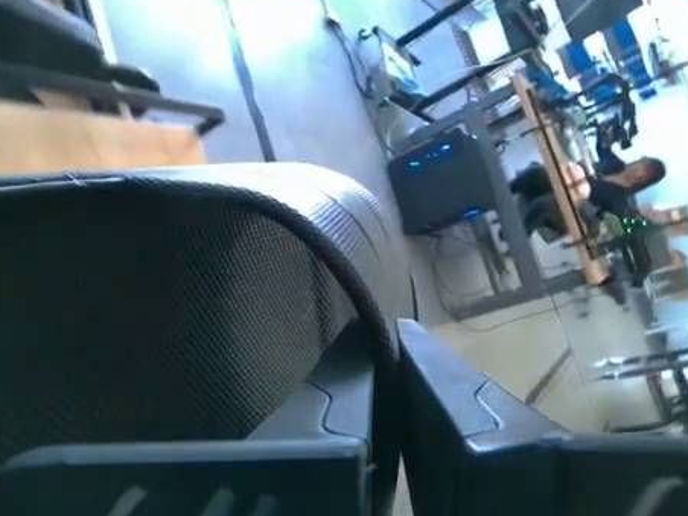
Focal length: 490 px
Query: Need depth of the point at (547, 8) from the camera.
Result: 3.03 metres.
Query: Tell me how far into the scene the point at (154, 55) sits, measured from the camera.
Result: 1.85 metres.
Query: Distance from camera to the point at (465, 331): does it exceed 2 metres?
Result: Yes.
Query: quick q: the point at (545, 262) farther from cam than the point at (618, 396)?
Result: No.
